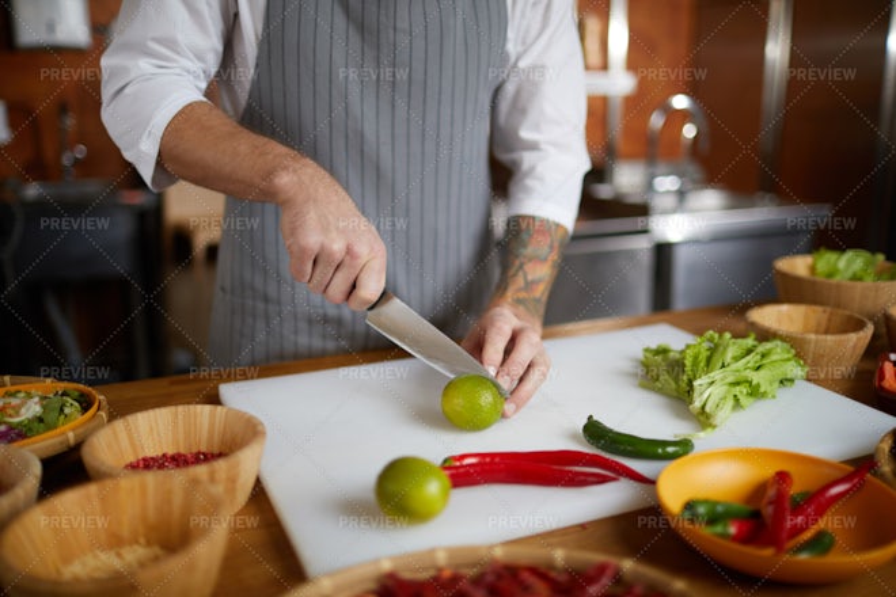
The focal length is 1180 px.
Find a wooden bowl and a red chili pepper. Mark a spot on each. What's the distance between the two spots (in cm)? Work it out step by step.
Wooden bowl: at (183, 440), depth ≈ 99.7 cm
Red chili pepper: at (553, 459), depth ≈ 103.0 cm
Offset in the image plane ≈ 31.5 cm
Depth offset = 103.0 − 99.7 = 3.3 cm
Distance = √(offset in the image plane² + depth offset²) = √(31.5² + 3.3²) = 31.7 cm
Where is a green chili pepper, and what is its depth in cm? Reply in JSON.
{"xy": [726, 509], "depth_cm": 91.0}
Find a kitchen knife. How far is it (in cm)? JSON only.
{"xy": [422, 338], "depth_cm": 118.2}
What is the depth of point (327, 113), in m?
1.320
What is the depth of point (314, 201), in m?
1.096
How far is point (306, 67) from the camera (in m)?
1.300
